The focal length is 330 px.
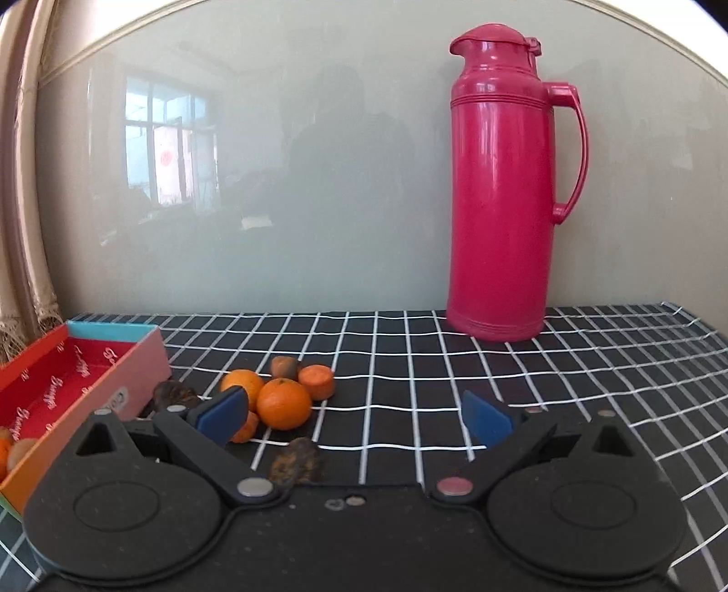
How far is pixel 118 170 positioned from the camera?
1.460 ft

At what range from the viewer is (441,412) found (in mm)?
267

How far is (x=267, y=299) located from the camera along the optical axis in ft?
1.663

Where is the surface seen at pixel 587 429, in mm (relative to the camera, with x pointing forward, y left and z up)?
(70, -60, -31)

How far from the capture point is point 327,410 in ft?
0.907

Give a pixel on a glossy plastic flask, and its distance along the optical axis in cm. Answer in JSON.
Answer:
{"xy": [495, 191], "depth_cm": 33.0}

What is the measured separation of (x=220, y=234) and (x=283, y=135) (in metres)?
0.175

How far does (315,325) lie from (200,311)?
22.5 cm

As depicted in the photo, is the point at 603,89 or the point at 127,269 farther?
the point at 127,269

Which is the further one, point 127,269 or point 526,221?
point 127,269

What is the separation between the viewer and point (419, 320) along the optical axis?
0.437 m

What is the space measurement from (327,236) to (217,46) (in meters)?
0.361

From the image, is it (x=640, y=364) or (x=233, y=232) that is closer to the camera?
(x=640, y=364)

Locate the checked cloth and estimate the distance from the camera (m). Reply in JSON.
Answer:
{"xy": [409, 364], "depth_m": 0.341}

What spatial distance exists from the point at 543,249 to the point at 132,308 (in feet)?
2.184

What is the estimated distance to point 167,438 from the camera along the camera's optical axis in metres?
0.069

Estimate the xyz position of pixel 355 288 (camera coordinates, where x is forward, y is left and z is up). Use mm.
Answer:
(492, 3, 31)

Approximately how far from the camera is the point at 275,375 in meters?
0.287

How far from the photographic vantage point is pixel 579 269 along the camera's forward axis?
17.79 inches
